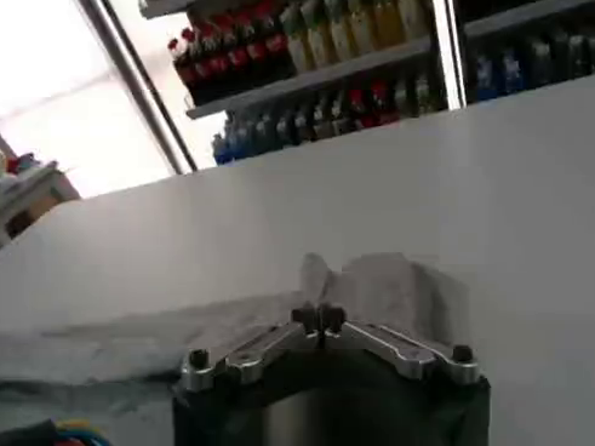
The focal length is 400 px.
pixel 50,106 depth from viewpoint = 249.5 centimeters.
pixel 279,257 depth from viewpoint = 43.1 centimeters.
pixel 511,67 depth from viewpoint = 117.2 centimeters.
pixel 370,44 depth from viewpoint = 124.0 centimeters.
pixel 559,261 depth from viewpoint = 29.6 centimeters.
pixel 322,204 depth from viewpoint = 48.9 centimeters.
